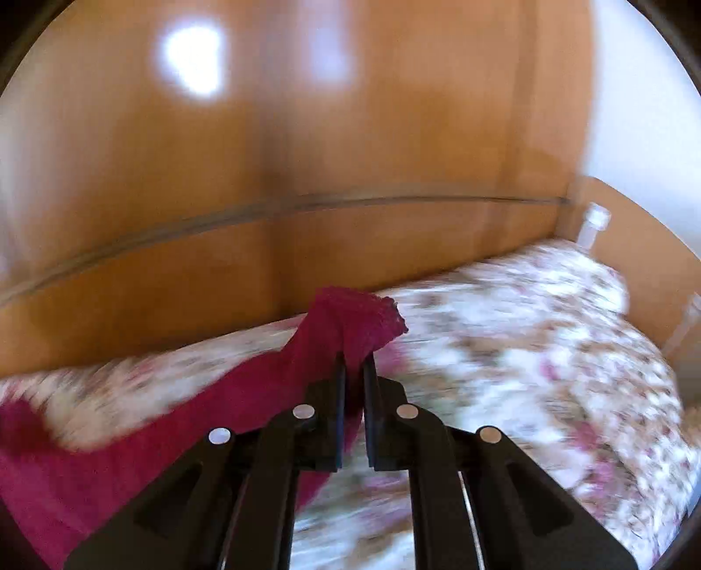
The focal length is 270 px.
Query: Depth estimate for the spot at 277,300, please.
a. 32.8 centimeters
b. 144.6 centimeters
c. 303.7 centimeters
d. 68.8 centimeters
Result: a.
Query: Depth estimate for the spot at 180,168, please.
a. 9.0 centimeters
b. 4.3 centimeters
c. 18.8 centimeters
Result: c.
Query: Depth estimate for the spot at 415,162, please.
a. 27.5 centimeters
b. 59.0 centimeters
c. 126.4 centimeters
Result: a.
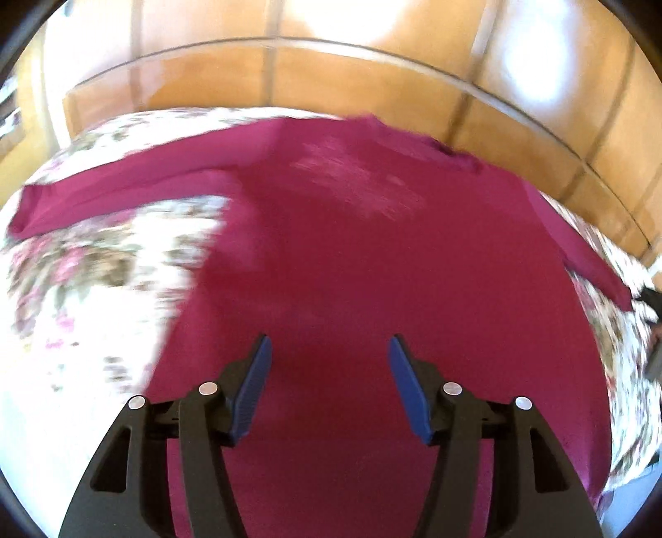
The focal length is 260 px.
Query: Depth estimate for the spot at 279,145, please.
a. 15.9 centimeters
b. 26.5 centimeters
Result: b.
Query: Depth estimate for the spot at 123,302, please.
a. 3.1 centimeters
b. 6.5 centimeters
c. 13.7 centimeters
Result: c.
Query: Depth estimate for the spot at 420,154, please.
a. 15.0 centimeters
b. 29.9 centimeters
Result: b.
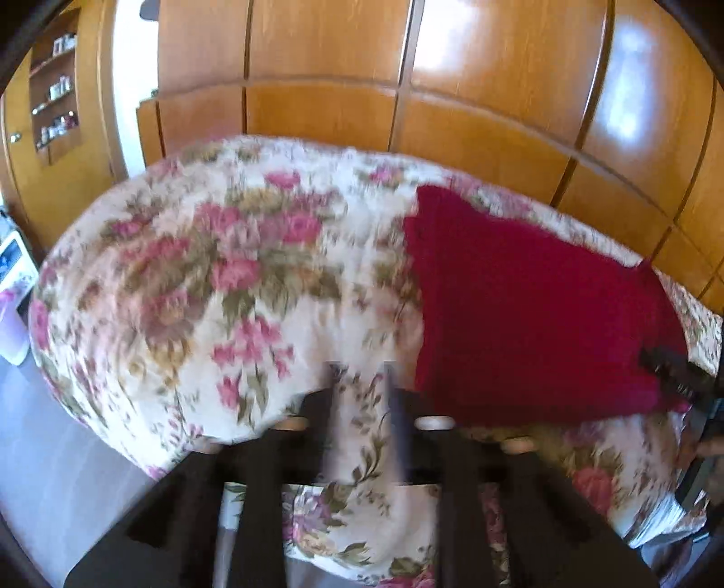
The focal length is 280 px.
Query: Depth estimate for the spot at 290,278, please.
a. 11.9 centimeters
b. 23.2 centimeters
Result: b.
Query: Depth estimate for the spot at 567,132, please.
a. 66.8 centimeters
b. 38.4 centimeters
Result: b.
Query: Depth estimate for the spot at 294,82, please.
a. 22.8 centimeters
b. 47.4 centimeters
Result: b.
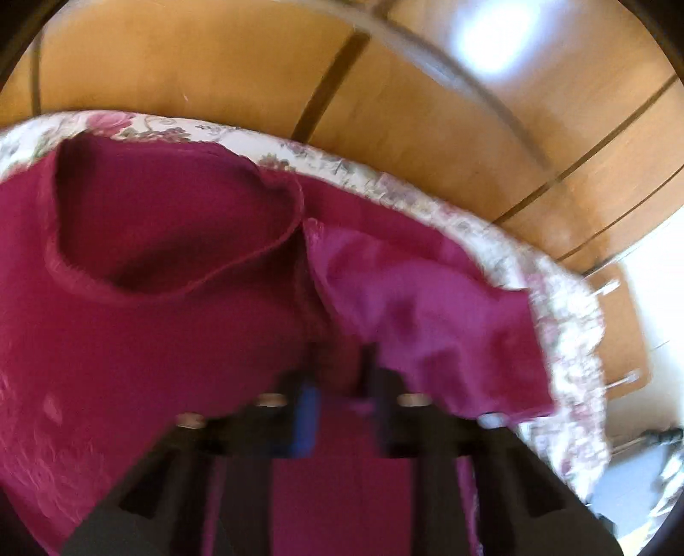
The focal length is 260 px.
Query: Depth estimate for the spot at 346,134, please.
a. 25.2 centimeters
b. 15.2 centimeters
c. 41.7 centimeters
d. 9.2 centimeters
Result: a.
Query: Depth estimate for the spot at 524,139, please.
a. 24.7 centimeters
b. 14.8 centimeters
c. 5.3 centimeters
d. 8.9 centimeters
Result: a.
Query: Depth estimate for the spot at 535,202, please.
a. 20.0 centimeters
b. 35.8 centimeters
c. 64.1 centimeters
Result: b.
